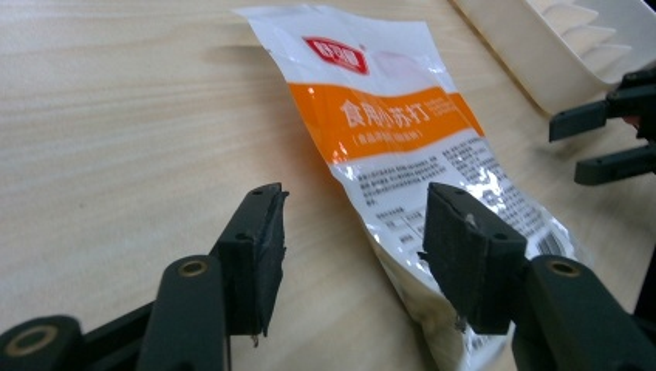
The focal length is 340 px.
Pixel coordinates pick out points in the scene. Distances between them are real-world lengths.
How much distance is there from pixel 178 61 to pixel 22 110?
63 mm

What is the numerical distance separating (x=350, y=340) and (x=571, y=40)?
0.359 metres

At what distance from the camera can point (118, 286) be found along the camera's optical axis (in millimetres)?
101

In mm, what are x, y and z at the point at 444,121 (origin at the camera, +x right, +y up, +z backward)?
(68, 38, -197)

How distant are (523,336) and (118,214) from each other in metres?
0.119

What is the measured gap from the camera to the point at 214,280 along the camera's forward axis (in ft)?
0.203

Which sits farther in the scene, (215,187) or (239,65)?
(239,65)

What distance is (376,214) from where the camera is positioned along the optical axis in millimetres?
140

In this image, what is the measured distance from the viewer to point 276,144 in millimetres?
156

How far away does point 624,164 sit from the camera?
8.63 inches

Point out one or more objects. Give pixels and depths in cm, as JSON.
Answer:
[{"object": "bench", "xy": [116, 116], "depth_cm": 12.8}, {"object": "pouch", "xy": [401, 132], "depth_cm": 17.5}]

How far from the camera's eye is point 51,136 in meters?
0.113

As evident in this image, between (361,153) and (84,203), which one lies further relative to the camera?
(361,153)

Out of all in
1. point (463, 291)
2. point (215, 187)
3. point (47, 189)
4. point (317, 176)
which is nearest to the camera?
point (463, 291)

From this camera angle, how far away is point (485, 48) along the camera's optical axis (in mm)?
339

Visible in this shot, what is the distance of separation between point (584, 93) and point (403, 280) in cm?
26.9

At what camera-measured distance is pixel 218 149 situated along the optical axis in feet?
0.462

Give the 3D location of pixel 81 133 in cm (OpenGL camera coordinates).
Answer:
(-8.8, 1.9, -11.8)
